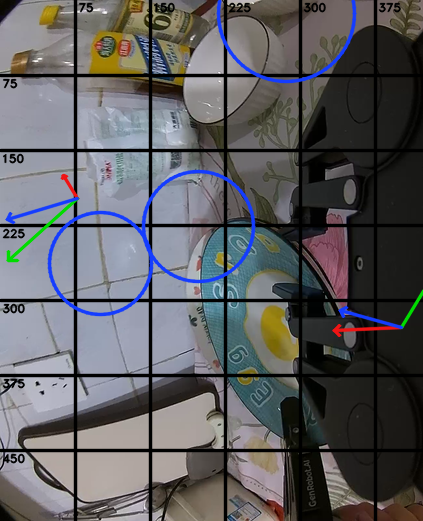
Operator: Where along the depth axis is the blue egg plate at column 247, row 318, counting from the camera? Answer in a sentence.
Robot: The blue egg plate at column 247, row 318 is at a depth of 20.9cm.
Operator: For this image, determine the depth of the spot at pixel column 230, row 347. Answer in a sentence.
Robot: The camera sees the spot at pixel column 230, row 347 at a depth of 22.9cm.
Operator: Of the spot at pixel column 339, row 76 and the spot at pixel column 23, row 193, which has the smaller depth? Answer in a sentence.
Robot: Looking at the spot at pixel column 339, row 76 and the spot at pixel column 23, row 193, what sits nearer the lens is the spot at pixel column 339, row 76.
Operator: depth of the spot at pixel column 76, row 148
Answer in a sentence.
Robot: The distance between the lens and the spot at pixel column 76, row 148 is 23.0cm.
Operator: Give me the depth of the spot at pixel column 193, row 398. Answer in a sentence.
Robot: In camera coordinates, the spot at pixel column 193, row 398 has a depth of 35.0cm.
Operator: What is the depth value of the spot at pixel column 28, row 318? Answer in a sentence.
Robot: From the lens, the spot at pixel column 28, row 318 is about 22.3cm away.
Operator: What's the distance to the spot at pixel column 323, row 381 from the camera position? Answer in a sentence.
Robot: The estimated depth of the spot at pixel column 323, row 381 from the camera is 6.5cm.
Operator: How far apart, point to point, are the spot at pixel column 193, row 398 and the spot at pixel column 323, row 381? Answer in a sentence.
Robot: The spot at pixel column 193, row 398 and the spot at pixel column 323, row 381 sit about 34.9cm from each other.
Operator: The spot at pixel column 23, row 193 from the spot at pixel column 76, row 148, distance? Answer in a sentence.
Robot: The Euclidean distance from the spot at pixel column 23, row 193 to the spot at pixel column 76, row 148 measures 8.6cm.
